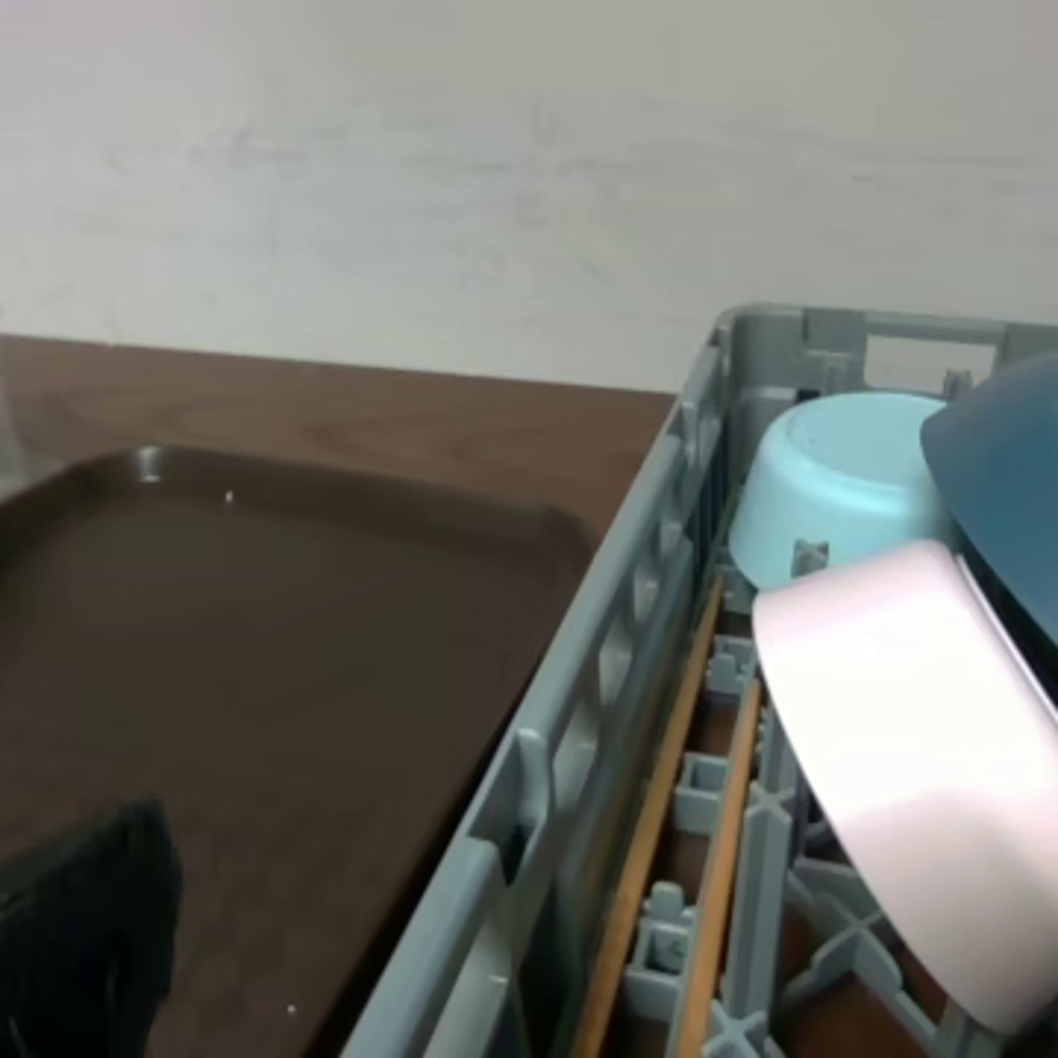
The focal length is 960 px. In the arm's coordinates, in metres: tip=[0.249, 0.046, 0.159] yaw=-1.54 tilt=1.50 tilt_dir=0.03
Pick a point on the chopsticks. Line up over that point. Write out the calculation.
Chopsticks: pixel (645, 833)
Spot straight below the gripper: below the picture
Error right in the picture ≈ 0.000 m
Error up in the picture ≈ 0.139 m
Picture right, in the arm's axes = (cos(yaw), sin(yaw)) = (cos(-1.54), sin(-1.54)) = (0.031, -1.000)
Picture up, in the arm's axes = (-sin(yaw), cos(yaw)) = (1.000, 0.031)
Move = error right * picture right + error up * picture up = 0.000 * (0.031, -1.000) + 0.139 * (1.000, 0.031) = (0.139, 0.004) m
Target = tip + move = (0.249, 0.046) + (0.139, 0.004) = (0.388, 0.050) m
Distance to move = sqrt(0.139^2 + 0.004^2) = 0.139 m
Lined up to begin with (within 0.02 m)? 0.139 >= 0.02, so no
